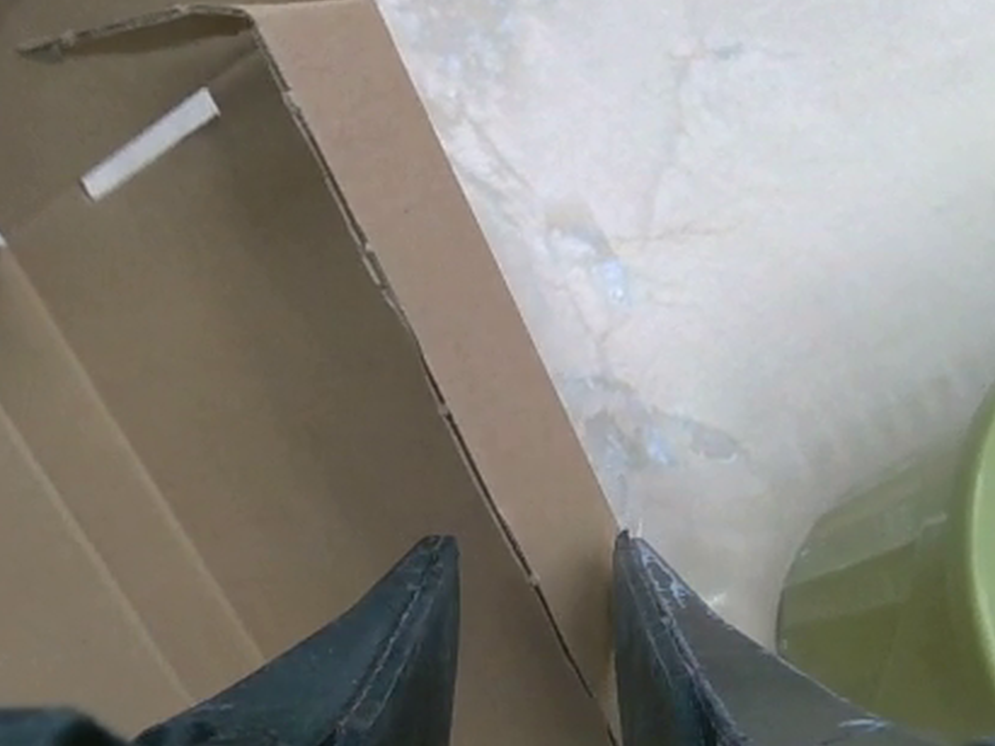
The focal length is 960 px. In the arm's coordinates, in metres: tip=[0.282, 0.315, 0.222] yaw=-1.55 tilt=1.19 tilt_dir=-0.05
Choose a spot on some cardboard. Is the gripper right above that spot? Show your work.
Cardboard: at (88, 463)
Spot straight below the gripper: (530, 555)
Gap right in the picture: about -0.093 m
Gap up in the picture: about 0.035 m
Picture right, in the arm's axes = (cos(yaw), sin(yaw)) = (cos(-1.55), sin(-1.55)) = (0.021, -1.000)
Picture up, in the arm's axes = (-sin(yaw), cos(yaw)) = (1.000, 0.021)
Move = gap right * picture right + gap up * picture up = -0.093 * (0.021, -1.000) + 0.035 * (1.000, 0.021) = (0.033, 0.094) m
Goal = tip + move = (0.282, 0.315) + (0.033, 0.094) = (0.315, 0.409) m
Distance to move = sqrt(0.033^2 + 0.094^2) = 0.100 m
Lined up (within 0.02 m)? 0.100 >= 0.02, so no
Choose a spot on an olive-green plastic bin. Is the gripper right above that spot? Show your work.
Olive-green plastic bin: at (894, 613)
Spot straight below the gripper: (530, 555)
Gap right in the picture: about 0.116 m
Gap up in the picture: about 0.006 m (measured in the arm's xy plane; from this camera angle, the point appears below the landing spot)
Picture right, in the arm's axes = (cos(yaw), sin(yaw)) = (cos(-1.55), sin(-1.55)) = (0.021, -1.000)
Picture up, in the arm's axes = (-sin(yaw), cos(yaw)) = (1.000, 0.021)
Move = gap right * picture right + gap up * picture up = 0.116 * (0.021, -1.000) + 0.006 * (1.000, 0.021) = (0.008, -0.116) m
Goal = tip + move = (0.282, 0.315) + (0.008, -0.116) = (0.290, 0.199) m
Distance to move = sqrt(0.008^2 + (-0.116)^2) = 0.116 m
Lined up (within 0.02 m)? 0.116 >= 0.02, so no
